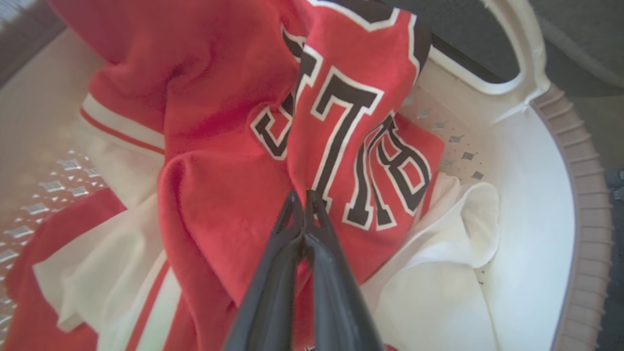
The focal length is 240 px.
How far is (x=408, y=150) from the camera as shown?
0.426ft

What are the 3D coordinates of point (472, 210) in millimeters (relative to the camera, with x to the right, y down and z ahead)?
(91, 24, 132)

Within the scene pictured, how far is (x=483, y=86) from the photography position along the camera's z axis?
111mm

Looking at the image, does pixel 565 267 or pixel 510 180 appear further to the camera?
pixel 510 180

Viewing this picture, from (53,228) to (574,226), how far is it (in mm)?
241

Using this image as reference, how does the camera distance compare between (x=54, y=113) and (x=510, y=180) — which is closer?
(x=54, y=113)

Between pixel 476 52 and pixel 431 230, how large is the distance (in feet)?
0.642

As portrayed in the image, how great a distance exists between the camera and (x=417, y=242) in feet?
0.385

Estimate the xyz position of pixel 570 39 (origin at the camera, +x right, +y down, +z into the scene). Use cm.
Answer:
(18.9, -9.4, 16.0)

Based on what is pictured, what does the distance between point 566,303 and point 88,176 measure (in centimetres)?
22.7

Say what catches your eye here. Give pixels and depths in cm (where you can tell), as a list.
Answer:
- basket wall (531,204): 11.6 cm
- red lettered jersey (351,112)

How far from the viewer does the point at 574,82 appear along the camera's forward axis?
187 mm

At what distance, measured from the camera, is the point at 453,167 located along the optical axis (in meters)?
0.149

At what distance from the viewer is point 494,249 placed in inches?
4.95

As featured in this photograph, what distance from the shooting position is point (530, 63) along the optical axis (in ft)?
0.305

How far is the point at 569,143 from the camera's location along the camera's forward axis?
0.100 metres

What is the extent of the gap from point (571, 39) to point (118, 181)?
0.996ft
